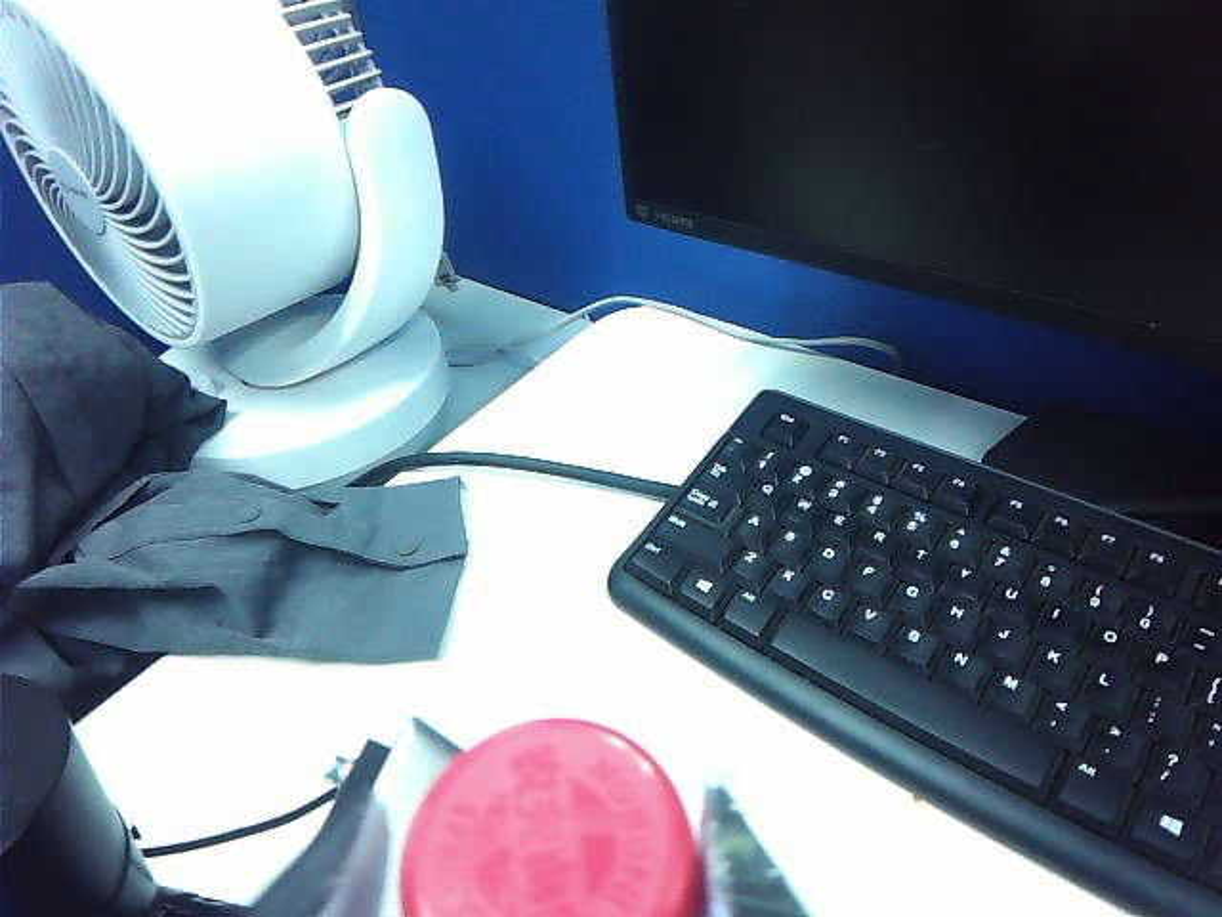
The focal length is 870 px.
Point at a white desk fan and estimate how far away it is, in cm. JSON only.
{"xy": [218, 151], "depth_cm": 41.2}
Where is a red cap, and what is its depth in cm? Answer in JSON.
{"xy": [499, 849], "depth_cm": 9.4}
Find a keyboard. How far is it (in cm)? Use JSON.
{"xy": [995, 639], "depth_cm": 34.7}
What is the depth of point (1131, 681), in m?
0.33
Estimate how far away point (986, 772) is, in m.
0.32
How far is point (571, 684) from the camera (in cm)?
37.3
